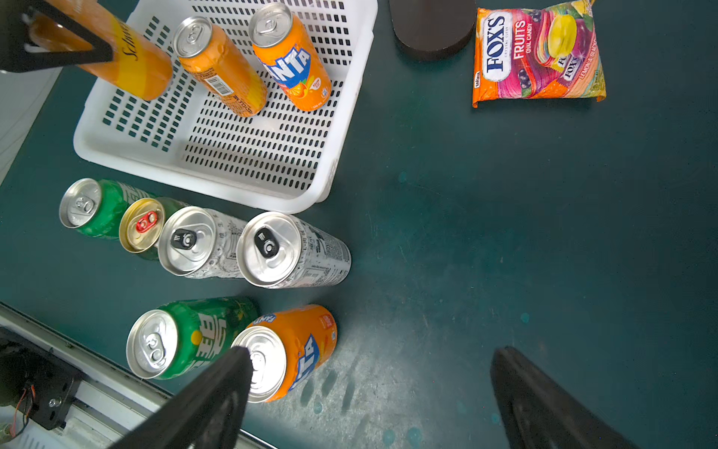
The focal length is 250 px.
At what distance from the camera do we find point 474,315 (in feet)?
0.96

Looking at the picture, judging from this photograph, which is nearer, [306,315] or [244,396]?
[244,396]

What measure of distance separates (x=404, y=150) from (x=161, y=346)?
335mm

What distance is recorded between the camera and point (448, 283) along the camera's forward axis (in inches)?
12.07

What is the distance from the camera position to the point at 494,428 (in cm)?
26.6

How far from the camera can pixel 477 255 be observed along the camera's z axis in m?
0.31

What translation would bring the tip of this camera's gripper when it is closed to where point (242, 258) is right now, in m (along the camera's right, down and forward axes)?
(-0.098, -0.022, 0.103)

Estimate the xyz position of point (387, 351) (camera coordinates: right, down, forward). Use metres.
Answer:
(0.027, 0.146, 0.301)

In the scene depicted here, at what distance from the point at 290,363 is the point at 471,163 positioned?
11.80 inches

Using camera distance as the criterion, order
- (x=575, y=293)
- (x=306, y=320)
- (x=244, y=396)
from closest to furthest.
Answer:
(x=244, y=396) → (x=306, y=320) → (x=575, y=293)

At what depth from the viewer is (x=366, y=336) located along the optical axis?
309mm

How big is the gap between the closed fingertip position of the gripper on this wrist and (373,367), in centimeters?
23.4

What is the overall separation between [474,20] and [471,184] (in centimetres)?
22.6

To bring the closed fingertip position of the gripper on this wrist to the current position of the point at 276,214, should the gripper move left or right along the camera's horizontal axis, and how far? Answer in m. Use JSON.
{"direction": "left", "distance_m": 0.072}

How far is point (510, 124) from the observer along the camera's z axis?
1.110ft

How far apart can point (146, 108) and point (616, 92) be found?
2.142ft

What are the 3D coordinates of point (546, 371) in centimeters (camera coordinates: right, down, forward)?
(19.4, 15.1, 27.0)

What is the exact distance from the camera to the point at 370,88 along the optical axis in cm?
38.9

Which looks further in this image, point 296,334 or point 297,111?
point 297,111

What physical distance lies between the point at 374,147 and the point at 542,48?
0.24m

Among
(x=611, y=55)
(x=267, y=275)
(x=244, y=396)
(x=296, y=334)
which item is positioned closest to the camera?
(x=244, y=396)

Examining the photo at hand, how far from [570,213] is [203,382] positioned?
0.37 m

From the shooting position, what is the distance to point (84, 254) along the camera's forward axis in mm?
412

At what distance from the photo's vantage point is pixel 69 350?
14.59 inches

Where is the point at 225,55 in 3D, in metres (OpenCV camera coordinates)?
(-0.175, -0.191, 0.313)

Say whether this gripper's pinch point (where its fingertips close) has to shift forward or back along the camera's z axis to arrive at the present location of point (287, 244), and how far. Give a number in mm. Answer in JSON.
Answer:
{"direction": "forward", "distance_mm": 101}

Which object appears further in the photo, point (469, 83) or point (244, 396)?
point (469, 83)
